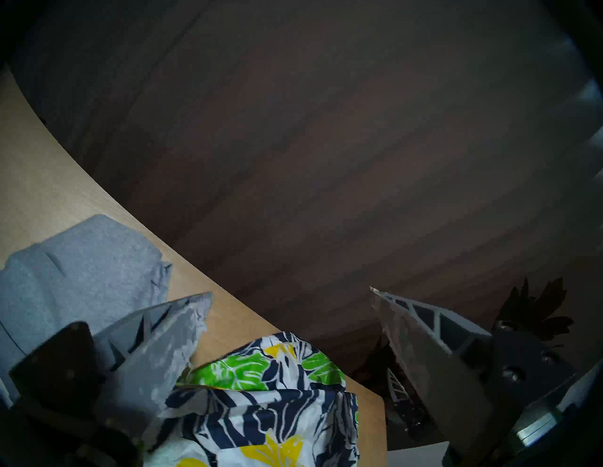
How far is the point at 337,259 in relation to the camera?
0.98 meters

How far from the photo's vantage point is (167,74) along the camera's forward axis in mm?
618

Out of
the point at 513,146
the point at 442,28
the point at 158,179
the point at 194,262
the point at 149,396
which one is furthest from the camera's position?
the point at 194,262

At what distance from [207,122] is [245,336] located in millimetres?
663

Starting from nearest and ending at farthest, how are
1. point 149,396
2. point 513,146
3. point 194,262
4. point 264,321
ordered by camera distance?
point 149,396 → point 264,321 → point 513,146 → point 194,262

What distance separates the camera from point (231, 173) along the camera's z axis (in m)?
0.81

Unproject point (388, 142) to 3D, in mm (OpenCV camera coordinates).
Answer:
(283, -278, 684)

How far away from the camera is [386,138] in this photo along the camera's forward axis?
0.68 metres

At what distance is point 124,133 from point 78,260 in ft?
2.63

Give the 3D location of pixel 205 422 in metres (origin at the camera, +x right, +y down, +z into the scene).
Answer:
(-0.085, 0.178, 0.185)

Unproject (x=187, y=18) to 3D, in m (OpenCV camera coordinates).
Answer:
(-0.307, -0.601, 0.517)

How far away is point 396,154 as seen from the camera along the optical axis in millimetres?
700

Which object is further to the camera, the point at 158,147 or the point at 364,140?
the point at 158,147

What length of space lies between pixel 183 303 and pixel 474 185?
0.92 m

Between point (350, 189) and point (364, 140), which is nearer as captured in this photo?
point (364, 140)

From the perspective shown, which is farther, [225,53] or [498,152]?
[498,152]

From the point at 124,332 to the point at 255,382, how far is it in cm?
28.9

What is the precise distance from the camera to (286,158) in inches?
29.78

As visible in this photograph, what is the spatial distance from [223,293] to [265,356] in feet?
0.40

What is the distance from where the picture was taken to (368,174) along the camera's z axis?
75.1cm

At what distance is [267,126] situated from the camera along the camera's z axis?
702mm

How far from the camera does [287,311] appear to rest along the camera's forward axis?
4.102ft

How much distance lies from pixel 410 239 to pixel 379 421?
0.63 meters
